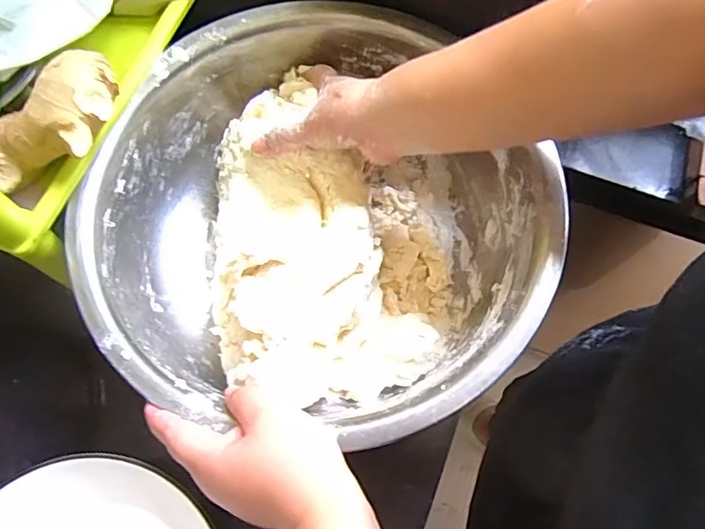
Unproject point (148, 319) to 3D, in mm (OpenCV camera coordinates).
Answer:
(-153, 42, 389)

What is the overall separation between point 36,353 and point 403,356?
33.4cm

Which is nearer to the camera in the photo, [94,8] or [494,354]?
[494,354]

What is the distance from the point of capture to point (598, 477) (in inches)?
8.27

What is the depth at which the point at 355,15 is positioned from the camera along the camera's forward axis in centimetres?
43.3

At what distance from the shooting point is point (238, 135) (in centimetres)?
43.3

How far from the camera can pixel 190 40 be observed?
1.392 ft

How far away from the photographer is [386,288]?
435mm

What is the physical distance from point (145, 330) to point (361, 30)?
292 mm

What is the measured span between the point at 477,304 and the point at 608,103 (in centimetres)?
17.4

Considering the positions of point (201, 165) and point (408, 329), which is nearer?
point (408, 329)

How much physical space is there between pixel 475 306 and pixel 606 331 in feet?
0.375

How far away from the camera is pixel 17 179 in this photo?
1.178 ft

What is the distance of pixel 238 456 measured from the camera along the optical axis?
28.3cm

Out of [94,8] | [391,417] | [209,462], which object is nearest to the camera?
[209,462]

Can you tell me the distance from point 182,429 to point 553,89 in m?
0.288

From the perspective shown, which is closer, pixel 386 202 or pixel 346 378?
pixel 346 378

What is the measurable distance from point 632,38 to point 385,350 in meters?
0.247

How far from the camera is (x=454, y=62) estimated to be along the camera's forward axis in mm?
326

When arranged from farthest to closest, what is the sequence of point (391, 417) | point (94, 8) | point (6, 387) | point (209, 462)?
1. point (6, 387)
2. point (94, 8)
3. point (391, 417)
4. point (209, 462)

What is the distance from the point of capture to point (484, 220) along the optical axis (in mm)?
447

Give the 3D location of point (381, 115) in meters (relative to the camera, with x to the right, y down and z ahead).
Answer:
(0.019, -0.099, 0.355)

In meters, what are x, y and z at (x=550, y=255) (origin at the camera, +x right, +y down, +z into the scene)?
(0.131, -0.006, 0.355)
